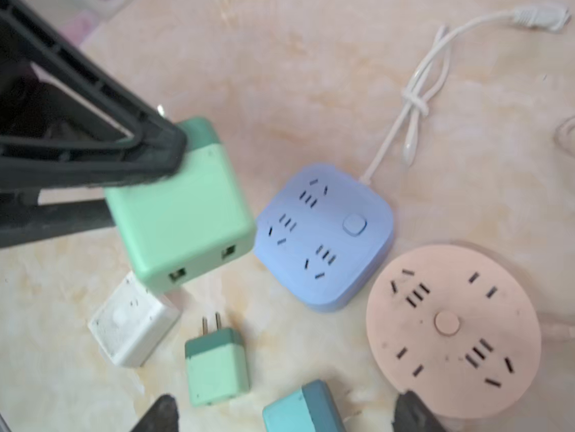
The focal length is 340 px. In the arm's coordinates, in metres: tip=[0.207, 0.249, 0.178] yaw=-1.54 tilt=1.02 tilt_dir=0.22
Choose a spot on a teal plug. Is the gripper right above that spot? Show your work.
Teal plug: at (305, 428)
Spot straight below the gripper: (351, 422)
Offset right in the image ≈ -0.026 m
Offset up in the image ≈ -0.003 m
Image right, in the arm's axes = (cos(yaw), sin(yaw)) = (cos(-1.54), sin(-1.54)) = (0.031, -1.000)
Image up, in the arm's axes = (-sin(yaw), cos(yaw)) = (1.000, 0.031)
Move = offset right × image right + offset up × image up = -0.026 × (0.031, -1.000) + (-0.003) × (1.000, 0.031) = (-0.004, 0.026) m
Target = tip + move = (0.207, 0.249) + (-0.004, 0.026) = (0.203, 0.275) m
Length of the move = √((-0.004)² + 0.026²) = 0.026 m
Lined up (within 0.02 m)? 0.026 ≥ 0.02, so no
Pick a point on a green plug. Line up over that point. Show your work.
Green plug: at (188, 207)
Spot straight below the gripper: (351, 422)
Offset right in the image ≈ -0.023 m
Offset up in the image ≈ 0.054 m
Image right, in the arm's axes = (cos(yaw), sin(yaw)) = (cos(-1.54), sin(-1.54)) = (0.031, -1.000)
Image up, in the arm's axes = (-sin(yaw), cos(yaw)) = (1.000, 0.031)
Move = offset right × image right + offset up × image up = -0.023 × (0.031, -1.000) + 0.054 × (1.000, 0.031) = (0.053, 0.025) m
Target = tip + move = (0.207, 0.249) + (0.053, 0.025) = (0.260, 0.274) m
Length of the move = √(0.053² + 0.025²) = 0.059 m
Already lined up (within 0.02 m)? 0.059 ≥ 0.02, so no
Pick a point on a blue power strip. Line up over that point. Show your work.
Blue power strip: at (326, 234)
Spot straight below the gripper: (351, 422)
Offset right in the image ≈ -0.003 m
Offset up in the image ≈ 0.118 m
Image right, in the arm's axes = (cos(yaw), sin(yaw)) = (cos(-1.54), sin(-1.54)) = (0.031, -1.000)
Image up, in the arm's axes = (-sin(yaw), cos(yaw)) = (1.000, 0.031)
Move = offset right × image right + offset up × image up = -0.003 × (0.031, -1.000) + 0.118 × (1.000, 0.031) = (0.118, 0.007) m
Target = tip + move = (0.207, 0.249) + (0.118, 0.007) = (0.325, 0.256) m
Length of the move = √(0.118² + 0.007²) = 0.118 m
Already lined up (within 0.02 m)? 0.118 ≥ 0.02, so no
